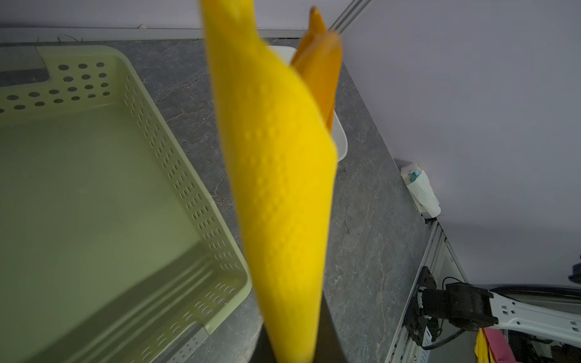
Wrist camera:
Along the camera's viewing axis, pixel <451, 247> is 77.7 centimeters out.
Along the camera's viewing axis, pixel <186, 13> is 37.4 centimeters out.
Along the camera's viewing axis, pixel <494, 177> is 61.2 centimeters out.
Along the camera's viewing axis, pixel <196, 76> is 36.8 centimeters out.
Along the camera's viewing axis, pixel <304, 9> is 54.8 centimeters out.
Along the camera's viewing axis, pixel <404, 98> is 67.1 centimeters out.
